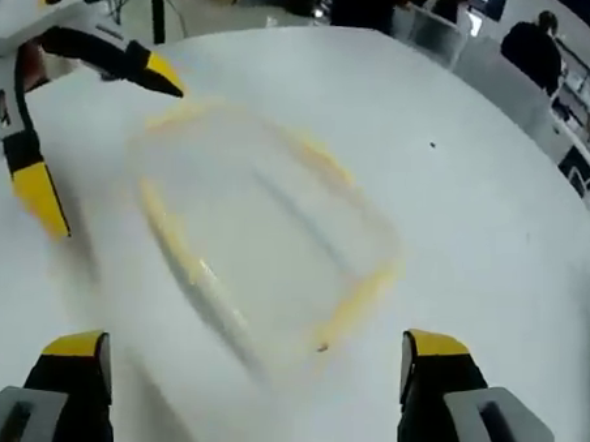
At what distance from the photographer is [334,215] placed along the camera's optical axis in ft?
0.809

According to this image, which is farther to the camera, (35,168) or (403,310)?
(403,310)

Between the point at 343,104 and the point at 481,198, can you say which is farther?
the point at 343,104

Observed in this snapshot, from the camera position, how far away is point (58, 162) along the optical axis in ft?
0.699

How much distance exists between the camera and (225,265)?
197 mm

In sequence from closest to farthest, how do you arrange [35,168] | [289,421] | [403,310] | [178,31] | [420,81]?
[35,168] < [289,421] < [403,310] < [420,81] < [178,31]

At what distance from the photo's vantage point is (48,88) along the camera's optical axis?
0.965 ft

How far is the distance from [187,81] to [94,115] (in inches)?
5.68

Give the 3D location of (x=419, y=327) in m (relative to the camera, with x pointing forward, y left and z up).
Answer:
(0.198, -0.104, -0.087)

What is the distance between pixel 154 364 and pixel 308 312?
4.38 inches

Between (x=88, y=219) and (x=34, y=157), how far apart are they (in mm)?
103

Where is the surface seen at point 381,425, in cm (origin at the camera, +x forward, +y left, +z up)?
(14.9, -6.7, -14.3)

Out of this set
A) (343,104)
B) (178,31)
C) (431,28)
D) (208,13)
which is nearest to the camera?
(343,104)

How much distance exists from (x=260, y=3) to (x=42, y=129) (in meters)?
4.766

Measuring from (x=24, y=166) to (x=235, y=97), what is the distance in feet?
0.938

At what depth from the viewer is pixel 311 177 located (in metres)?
0.269

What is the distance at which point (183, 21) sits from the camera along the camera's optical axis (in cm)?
257.7

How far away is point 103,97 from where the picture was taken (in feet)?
0.962

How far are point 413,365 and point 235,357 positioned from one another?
112 millimetres

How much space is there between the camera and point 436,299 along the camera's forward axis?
0.217 metres

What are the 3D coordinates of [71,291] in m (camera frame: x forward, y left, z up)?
(0.151, 0.163, -0.057)

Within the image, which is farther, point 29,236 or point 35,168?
point 29,236

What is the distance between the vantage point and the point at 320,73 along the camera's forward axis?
43.4 centimetres
